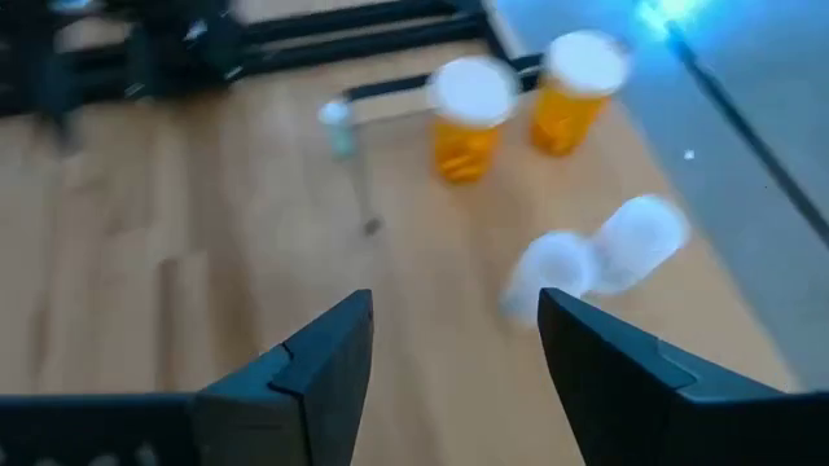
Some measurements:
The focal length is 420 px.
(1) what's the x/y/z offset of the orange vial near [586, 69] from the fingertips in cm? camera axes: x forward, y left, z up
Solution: 12.1, -7.8, 11.0
